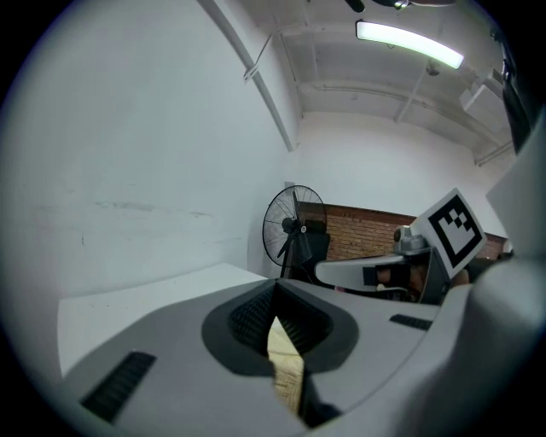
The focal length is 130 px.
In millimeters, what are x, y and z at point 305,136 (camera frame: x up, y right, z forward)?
(1334, 519, 1827)

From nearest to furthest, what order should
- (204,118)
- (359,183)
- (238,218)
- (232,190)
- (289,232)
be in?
(204,118) < (232,190) < (238,218) < (289,232) < (359,183)

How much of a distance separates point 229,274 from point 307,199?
95.3cm

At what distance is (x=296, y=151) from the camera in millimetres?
1797

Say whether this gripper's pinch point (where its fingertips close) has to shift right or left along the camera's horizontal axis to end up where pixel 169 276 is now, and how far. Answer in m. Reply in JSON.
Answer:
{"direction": "left", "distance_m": 0.452}

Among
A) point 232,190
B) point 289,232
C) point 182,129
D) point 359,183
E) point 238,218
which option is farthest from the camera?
point 359,183

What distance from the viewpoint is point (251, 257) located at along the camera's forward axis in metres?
1.109

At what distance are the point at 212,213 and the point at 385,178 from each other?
2064mm

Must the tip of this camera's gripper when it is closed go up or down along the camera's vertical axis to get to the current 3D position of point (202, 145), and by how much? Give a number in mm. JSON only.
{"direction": "up", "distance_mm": 400}

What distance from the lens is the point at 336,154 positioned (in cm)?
164.4

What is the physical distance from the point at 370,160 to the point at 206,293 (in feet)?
7.324

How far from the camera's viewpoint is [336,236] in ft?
5.758

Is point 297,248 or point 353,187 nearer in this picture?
point 297,248

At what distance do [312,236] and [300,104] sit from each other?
7.086 feet

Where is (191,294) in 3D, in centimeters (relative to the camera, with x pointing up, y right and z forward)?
(-27.9, -30.3, 38.7)

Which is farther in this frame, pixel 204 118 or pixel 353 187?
pixel 353 187

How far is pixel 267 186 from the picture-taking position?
1.247 meters

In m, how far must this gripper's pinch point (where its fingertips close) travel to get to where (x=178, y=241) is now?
0.557

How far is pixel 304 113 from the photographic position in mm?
1885

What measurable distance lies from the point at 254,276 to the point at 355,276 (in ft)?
2.027

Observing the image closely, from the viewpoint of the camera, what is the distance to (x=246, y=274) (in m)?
0.657

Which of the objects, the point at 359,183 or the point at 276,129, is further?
the point at 359,183

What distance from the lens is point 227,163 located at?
693 millimetres

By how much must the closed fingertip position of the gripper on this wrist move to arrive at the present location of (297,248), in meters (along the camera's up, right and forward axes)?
(-0.235, 0.219, 1.090)

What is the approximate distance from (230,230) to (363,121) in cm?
250.3

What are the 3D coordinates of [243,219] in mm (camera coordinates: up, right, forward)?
(-7, -223, 937)

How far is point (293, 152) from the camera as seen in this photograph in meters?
1.772
